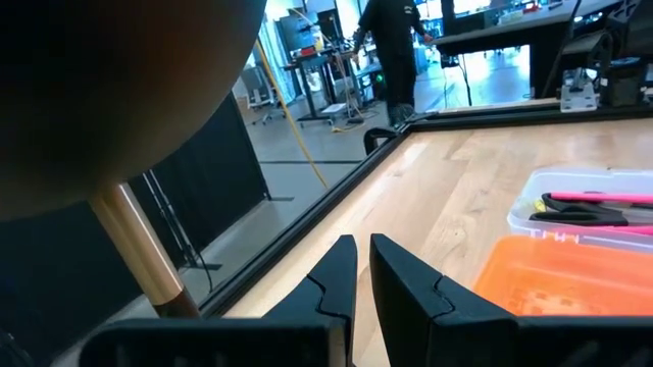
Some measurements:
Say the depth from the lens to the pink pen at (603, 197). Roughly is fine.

Somewhere near 33 cm.

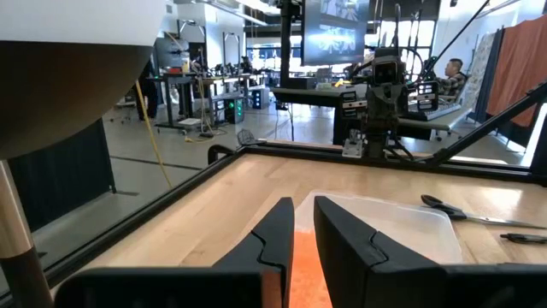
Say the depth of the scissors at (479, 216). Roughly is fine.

Somewhere near 48 cm.

